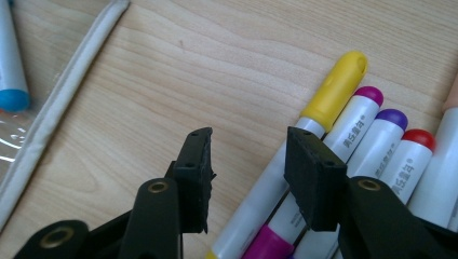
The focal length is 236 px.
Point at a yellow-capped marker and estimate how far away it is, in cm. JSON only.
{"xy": [275, 166], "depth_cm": 11.8}
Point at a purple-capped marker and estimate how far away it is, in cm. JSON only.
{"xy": [380, 134], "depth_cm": 11.3}
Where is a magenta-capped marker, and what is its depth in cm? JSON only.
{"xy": [355, 122], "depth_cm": 11.6}
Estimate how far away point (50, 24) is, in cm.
16.4
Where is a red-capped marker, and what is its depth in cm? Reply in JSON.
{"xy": [411, 156], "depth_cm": 11.0}
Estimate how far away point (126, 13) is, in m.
0.160
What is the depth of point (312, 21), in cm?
14.5
